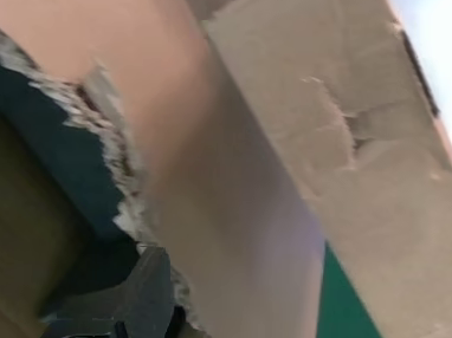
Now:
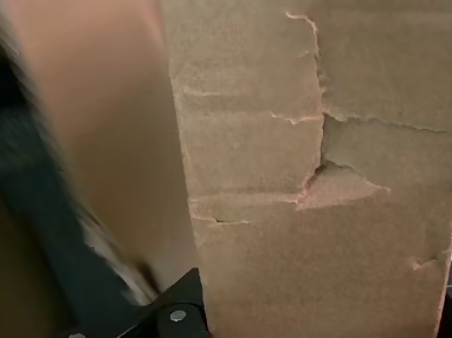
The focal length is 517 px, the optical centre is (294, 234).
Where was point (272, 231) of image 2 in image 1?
moved
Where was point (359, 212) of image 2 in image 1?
moved
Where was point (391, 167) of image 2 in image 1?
moved
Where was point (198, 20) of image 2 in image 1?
moved
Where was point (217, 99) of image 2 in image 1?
moved
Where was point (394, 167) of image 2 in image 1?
moved
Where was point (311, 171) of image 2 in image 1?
moved
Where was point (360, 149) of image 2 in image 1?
moved
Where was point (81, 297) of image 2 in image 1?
[77, 188]
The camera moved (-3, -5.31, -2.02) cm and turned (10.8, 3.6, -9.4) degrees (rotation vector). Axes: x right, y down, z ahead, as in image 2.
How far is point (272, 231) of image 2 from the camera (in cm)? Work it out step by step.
In image 1: it moved, so can't triangulate
Depth by eye ≈ 11.0 cm
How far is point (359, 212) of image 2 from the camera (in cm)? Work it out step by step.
In image 1: it moved, so can't triangulate
Depth by eye ≈ 10.7 cm
